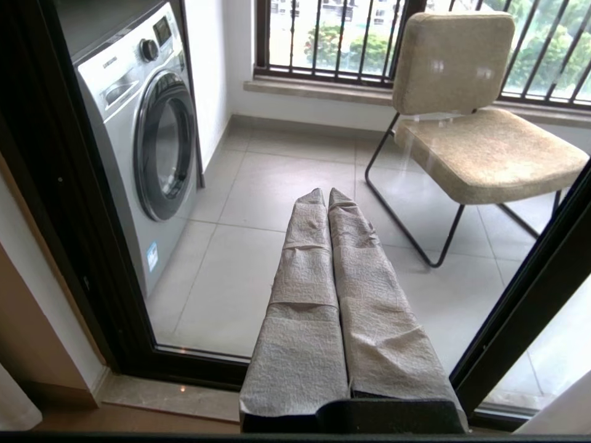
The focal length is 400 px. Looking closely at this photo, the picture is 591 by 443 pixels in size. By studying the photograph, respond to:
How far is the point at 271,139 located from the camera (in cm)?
217.2

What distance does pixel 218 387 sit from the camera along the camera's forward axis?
1.155 metres

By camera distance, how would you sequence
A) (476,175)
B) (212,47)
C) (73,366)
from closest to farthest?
(73,366) < (476,175) < (212,47)

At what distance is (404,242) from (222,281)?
30.74 inches

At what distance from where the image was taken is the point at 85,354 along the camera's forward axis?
1020mm

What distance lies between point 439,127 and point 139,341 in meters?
1.391

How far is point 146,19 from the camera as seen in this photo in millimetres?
1132

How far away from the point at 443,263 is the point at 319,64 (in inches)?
47.42

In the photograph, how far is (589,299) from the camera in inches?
60.20

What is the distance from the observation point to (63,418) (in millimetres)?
1080

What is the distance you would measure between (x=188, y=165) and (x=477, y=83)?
1262mm

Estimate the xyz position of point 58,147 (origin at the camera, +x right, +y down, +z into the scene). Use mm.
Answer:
(-426, -133, 716)

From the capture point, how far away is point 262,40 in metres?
2.057

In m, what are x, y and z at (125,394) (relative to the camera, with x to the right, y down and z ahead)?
(-0.489, 0.500, 1.130)

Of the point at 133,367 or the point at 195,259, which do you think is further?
the point at 195,259

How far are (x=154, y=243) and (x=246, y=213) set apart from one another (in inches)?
20.38

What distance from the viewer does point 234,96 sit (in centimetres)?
216.0

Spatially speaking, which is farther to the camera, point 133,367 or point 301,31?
point 301,31

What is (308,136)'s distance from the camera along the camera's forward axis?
221.7 cm

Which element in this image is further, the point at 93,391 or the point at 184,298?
the point at 184,298

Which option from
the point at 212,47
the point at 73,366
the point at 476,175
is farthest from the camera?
the point at 212,47

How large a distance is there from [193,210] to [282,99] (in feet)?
2.679

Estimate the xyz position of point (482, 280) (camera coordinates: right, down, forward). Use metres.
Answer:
(0.750, 0.242, 1.589)
